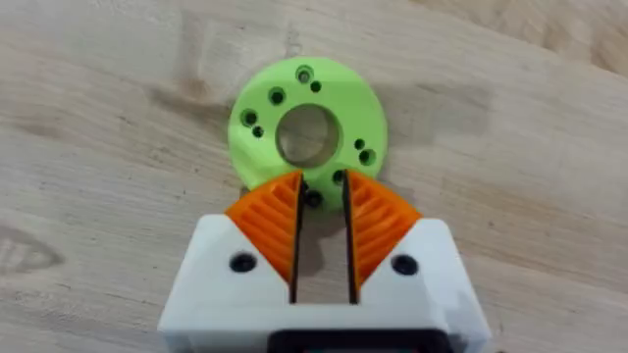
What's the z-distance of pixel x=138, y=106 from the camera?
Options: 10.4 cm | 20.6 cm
20.6 cm
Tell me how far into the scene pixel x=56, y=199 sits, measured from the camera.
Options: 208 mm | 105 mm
208 mm
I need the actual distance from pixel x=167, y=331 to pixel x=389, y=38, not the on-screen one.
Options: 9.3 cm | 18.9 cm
18.9 cm
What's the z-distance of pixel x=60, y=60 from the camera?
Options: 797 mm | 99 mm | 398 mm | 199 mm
199 mm
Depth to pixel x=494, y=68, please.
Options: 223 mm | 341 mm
223 mm
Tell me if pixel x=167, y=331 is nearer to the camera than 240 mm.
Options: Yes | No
Yes
